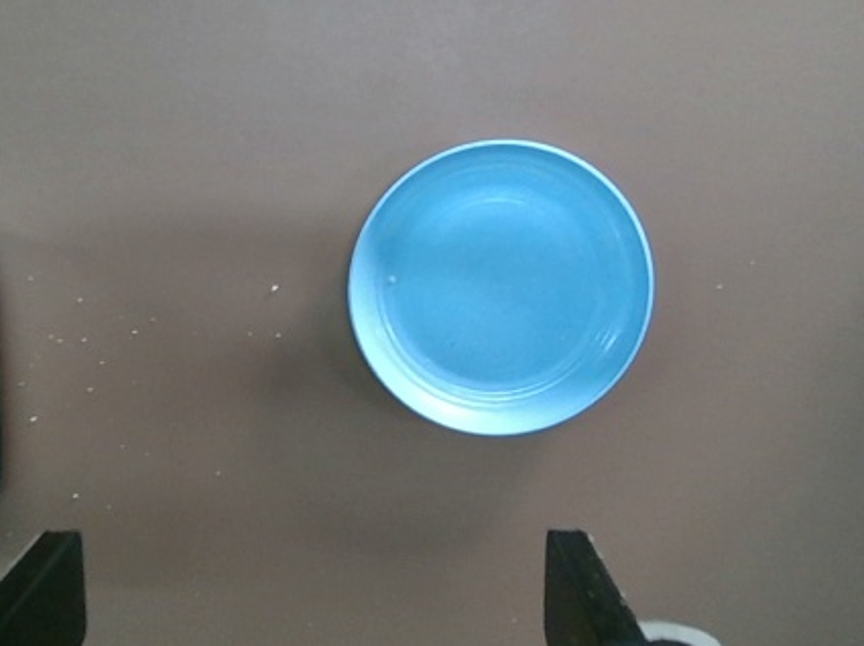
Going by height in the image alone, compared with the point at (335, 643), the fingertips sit higher.
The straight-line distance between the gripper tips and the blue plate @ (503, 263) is 15 inches.
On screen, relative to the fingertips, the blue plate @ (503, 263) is higher.
